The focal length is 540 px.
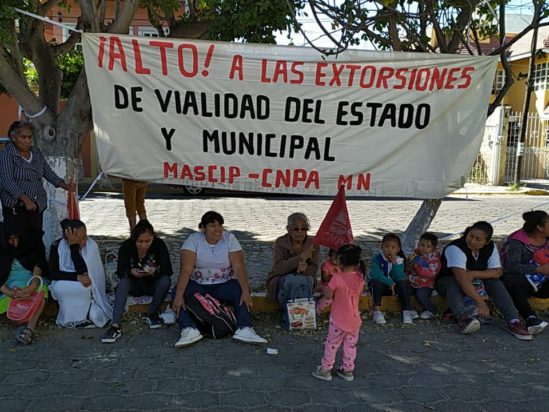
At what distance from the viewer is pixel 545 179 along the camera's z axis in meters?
20.2

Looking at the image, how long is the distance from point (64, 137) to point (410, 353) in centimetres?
384

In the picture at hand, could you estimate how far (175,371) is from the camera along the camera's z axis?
387 cm

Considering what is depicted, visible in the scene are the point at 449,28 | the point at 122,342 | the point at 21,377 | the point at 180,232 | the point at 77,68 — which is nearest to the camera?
the point at 21,377

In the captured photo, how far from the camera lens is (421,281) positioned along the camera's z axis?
525cm

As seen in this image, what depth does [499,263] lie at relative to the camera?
16.5ft

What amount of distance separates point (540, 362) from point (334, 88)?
278 cm

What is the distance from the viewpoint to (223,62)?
476 cm

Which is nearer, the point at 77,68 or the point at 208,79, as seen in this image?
the point at 208,79

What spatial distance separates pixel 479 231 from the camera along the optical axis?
4.88 metres

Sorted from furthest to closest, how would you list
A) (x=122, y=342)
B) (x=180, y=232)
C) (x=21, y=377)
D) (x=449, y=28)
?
1. (x=180, y=232)
2. (x=449, y=28)
3. (x=122, y=342)
4. (x=21, y=377)

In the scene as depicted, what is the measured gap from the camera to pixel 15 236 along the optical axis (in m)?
4.61

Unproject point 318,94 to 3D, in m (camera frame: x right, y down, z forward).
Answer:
(0.39, -1.00, 4.90)

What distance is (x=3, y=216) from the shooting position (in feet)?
15.6

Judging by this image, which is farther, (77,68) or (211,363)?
(77,68)

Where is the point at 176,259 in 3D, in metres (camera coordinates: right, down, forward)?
(-1.25, 0.69, 6.93)

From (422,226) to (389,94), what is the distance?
1.76m

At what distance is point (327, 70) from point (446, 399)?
285 centimetres

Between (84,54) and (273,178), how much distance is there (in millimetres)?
1970

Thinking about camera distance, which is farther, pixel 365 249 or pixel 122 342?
pixel 365 249

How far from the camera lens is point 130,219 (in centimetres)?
737

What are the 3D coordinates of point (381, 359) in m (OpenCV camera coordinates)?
(0.82, 1.17, 4.18)

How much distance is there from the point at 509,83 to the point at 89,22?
170 inches
